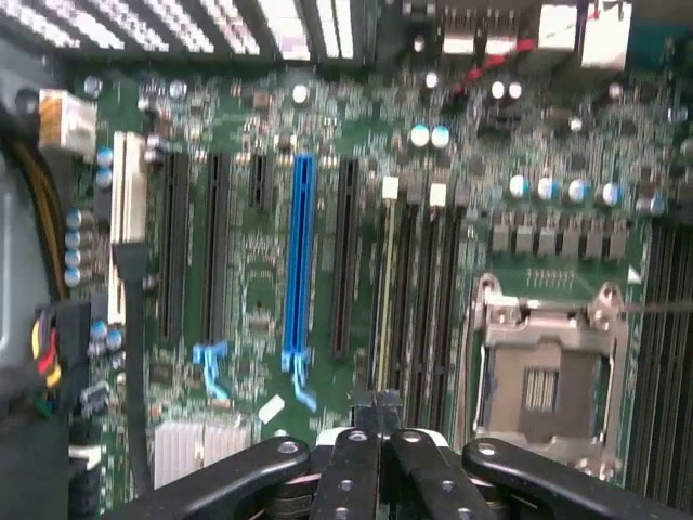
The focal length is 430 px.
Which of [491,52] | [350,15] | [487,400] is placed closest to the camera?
[350,15]

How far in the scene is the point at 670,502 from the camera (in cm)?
19.8

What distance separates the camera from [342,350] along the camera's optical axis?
198 mm

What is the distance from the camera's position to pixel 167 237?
0.650 feet

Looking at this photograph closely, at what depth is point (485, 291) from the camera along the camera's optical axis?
0.651 ft

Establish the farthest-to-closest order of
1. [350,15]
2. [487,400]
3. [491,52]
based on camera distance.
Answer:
[487,400] > [491,52] > [350,15]

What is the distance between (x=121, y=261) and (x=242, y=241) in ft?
0.173

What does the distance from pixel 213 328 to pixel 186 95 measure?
112 millimetres

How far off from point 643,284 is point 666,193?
4.3cm

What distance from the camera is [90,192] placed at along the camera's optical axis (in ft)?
0.680

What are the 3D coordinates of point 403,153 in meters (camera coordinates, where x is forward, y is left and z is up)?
(0.198, -0.027, 0.052)

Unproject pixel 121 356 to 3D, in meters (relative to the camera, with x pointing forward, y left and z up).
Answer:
(0.209, 0.110, -0.045)

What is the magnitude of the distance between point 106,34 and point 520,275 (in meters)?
0.210

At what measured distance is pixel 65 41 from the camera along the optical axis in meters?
0.186

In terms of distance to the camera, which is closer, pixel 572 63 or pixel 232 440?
pixel 572 63

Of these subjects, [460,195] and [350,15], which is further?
[460,195]

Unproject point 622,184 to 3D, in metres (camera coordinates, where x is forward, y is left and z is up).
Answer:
(0.194, -0.127, 0.037)

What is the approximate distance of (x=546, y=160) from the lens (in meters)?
0.195

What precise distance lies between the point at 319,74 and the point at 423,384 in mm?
154

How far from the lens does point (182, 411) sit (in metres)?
0.211

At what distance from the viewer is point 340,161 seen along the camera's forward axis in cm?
19.2

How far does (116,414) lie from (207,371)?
0.062 meters

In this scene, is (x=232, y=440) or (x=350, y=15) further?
(x=232, y=440)
